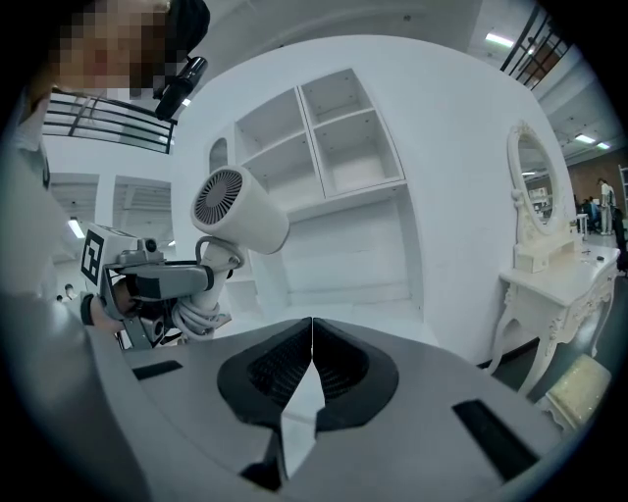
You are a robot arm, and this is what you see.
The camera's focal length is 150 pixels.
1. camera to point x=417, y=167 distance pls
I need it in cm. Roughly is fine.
59 cm
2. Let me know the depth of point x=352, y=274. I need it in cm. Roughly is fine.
76 cm
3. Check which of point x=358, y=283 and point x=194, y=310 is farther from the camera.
point x=358, y=283
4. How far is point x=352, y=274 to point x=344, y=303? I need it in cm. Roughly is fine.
17 cm
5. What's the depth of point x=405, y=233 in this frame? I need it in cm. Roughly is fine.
60 cm
